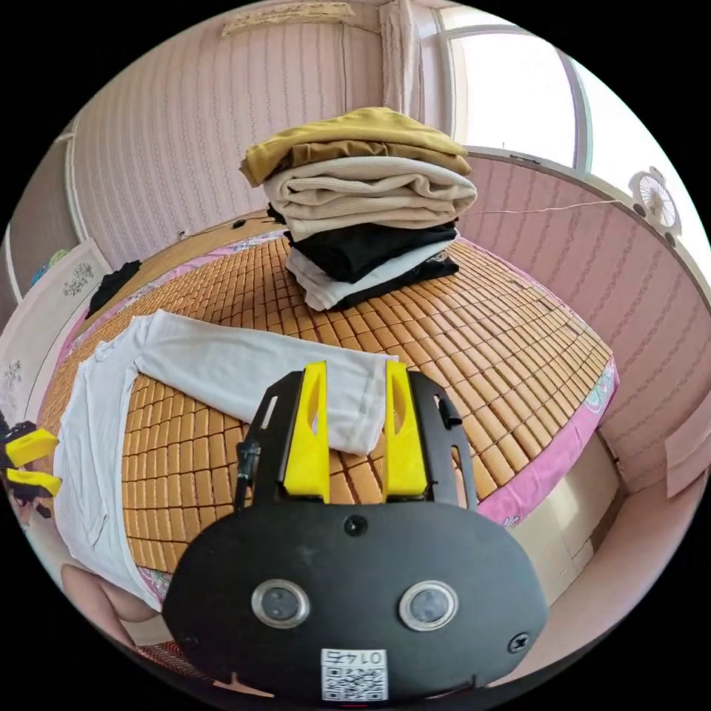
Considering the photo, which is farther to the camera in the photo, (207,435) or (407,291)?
(407,291)

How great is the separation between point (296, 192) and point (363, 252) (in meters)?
0.11

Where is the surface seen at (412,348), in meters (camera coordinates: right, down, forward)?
(0.073, -0.018, 0.266)

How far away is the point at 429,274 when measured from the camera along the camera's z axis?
0.37 metres

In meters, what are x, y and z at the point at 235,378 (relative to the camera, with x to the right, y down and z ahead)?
(-0.160, 0.022, 0.246)

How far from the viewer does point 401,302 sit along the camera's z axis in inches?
13.15

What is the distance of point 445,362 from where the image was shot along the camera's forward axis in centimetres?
24.8

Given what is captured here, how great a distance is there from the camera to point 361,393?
22.4 cm

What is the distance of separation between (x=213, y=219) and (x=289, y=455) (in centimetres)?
202.5

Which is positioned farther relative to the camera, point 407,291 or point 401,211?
point 407,291

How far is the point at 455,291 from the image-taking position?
351 millimetres

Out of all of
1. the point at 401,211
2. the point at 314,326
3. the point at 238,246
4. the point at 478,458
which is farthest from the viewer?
the point at 238,246

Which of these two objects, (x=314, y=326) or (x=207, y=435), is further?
(x=314, y=326)

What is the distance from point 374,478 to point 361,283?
272 mm

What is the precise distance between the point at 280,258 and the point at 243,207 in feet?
4.46

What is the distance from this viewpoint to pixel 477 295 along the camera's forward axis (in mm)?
342

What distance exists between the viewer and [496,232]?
2.455ft

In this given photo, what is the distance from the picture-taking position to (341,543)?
0.04 meters

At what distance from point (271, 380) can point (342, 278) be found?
0.18m

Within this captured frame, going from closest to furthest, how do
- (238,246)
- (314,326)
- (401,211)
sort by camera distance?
(401,211)
(314,326)
(238,246)

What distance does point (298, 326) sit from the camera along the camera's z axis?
31.3 centimetres

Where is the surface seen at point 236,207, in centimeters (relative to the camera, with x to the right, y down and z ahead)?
(-95.2, -122.3, 120.7)

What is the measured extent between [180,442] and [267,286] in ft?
1.11
